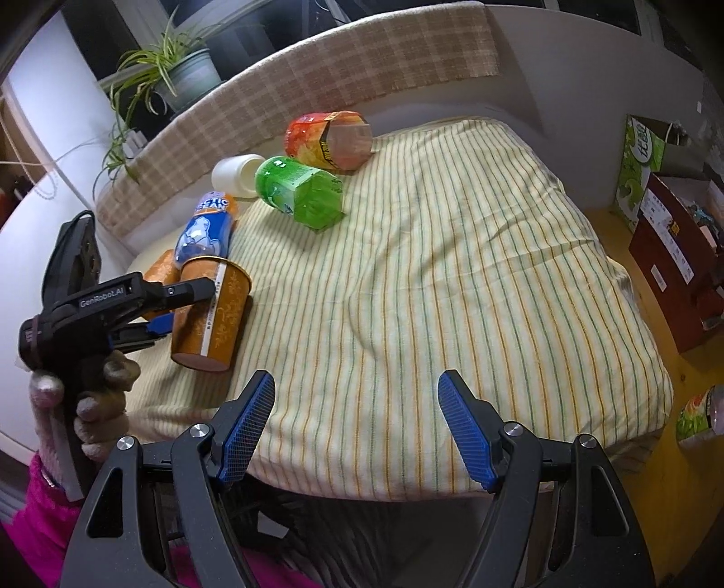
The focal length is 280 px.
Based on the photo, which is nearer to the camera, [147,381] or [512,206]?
[512,206]

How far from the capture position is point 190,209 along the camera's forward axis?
50.4 cm

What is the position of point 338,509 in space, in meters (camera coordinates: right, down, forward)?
(-0.026, 0.291, 0.310)

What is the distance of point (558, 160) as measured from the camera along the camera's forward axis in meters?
0.38

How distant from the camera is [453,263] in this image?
193 mm

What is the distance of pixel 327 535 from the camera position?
287mm

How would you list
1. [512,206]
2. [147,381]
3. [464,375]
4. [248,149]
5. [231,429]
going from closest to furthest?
[231,429], [464,375], [512,206], [147,381], [248,149]

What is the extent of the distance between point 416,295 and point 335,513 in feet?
1.08

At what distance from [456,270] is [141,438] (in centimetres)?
36.1

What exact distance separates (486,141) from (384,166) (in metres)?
0.13

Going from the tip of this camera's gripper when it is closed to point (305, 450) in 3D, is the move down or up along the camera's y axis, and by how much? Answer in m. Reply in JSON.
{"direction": "down", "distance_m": 0.058}

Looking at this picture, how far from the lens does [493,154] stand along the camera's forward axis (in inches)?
9.89

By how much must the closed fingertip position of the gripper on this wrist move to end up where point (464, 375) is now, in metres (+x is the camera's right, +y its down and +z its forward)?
(0.060, 0.006, 0.018)

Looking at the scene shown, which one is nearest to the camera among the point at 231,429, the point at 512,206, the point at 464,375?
the point at 231,429

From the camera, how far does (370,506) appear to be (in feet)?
1.05

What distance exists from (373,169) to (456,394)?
292 millimetres

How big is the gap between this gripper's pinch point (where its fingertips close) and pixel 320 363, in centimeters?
6.8

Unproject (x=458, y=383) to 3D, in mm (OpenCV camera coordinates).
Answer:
(40, 32, 100)

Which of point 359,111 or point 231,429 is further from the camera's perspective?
point 359,111

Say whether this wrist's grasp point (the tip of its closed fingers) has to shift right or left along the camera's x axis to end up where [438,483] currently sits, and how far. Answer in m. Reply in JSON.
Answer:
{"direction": "right", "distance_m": 0.043}

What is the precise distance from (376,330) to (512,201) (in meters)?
0.17

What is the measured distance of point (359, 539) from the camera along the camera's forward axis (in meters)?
0.28

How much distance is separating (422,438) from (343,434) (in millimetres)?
47

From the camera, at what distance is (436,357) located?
0.526ft

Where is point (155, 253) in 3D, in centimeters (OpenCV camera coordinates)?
(-43.9, -10.4, 48.8)

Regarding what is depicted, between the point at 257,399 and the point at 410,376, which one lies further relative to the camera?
the point at 410,376

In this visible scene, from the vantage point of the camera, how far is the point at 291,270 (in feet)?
0.85
